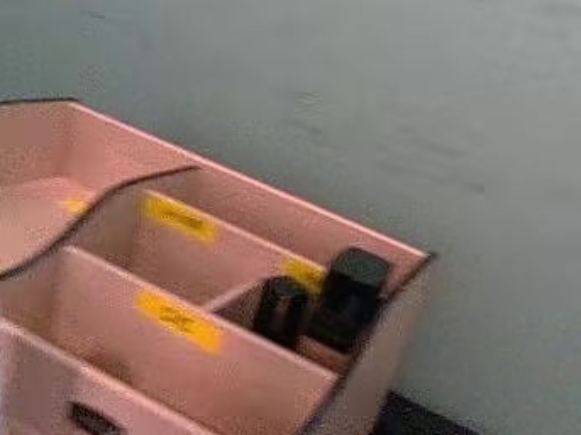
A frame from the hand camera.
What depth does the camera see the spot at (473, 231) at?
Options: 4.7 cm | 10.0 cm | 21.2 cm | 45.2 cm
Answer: 45.2 cm
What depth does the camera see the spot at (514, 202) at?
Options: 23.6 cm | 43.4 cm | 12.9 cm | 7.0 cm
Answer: 43.4 cm
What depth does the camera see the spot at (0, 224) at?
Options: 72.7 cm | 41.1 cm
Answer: 41.1 cm
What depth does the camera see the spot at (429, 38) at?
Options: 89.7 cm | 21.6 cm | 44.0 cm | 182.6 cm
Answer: 44.0 cm
